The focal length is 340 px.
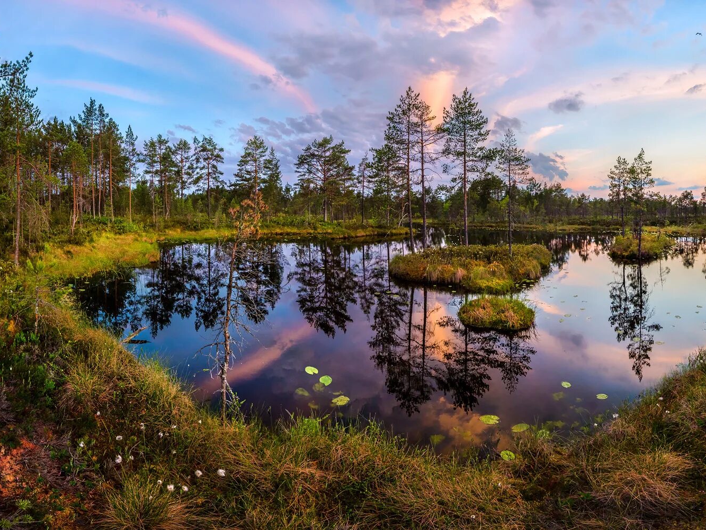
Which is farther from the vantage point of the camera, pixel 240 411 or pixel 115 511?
pixel 240 411

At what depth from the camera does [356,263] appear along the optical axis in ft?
108

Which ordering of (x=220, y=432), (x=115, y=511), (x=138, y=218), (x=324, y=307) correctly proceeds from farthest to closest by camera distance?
(x=138, y=218) > (x=324, y=307) > (x=220, y=432) > (x=115, y=511)

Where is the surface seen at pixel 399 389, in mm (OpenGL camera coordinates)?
(1346, -3551, -9659)

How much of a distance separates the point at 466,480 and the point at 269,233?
5295 cm

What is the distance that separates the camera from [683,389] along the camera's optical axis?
7.72 metres

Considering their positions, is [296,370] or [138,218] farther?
[138,218]

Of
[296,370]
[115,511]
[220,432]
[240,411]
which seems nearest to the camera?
[115,511]

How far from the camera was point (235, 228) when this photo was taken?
685cm

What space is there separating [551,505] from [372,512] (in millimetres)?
2532

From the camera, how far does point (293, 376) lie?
1062 cm

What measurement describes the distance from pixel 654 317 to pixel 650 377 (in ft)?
26.8

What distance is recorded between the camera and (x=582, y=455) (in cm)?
563

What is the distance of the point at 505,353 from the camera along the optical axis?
1203 centimetres

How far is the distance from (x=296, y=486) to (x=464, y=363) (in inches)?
306

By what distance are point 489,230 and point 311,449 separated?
7878cm

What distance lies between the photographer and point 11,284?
11.2 meters

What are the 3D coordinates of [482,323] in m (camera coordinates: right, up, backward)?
(5.72, -2.56, -14.75)

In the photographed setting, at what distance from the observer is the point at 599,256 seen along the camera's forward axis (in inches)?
1466

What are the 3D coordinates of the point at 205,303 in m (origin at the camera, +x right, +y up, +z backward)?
(-7.97, -2.10, -18.69)

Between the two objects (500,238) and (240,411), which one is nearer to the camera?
(240,411)

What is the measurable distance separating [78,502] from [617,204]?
96.6 m

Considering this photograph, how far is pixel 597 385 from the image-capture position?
9.72 metres
